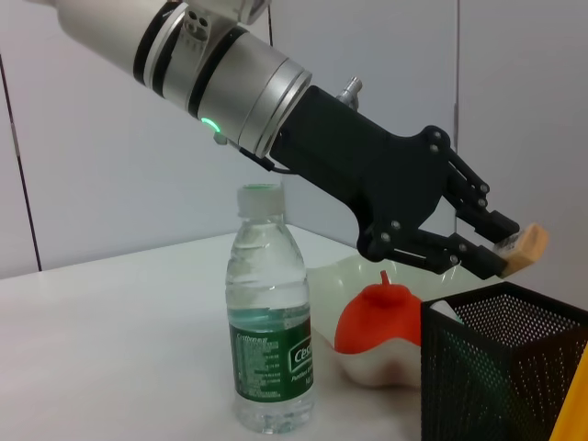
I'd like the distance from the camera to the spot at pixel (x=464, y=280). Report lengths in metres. 0.560 metres
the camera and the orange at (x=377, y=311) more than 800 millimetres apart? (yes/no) no
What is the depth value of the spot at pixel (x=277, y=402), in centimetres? 39.1 centimetres
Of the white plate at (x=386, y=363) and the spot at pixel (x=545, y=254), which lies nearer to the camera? the white plate at (x=386, y=363)
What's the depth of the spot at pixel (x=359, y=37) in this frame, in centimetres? 73.0 centimetres
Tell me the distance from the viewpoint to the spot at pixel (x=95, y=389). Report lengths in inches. 18.9 inches
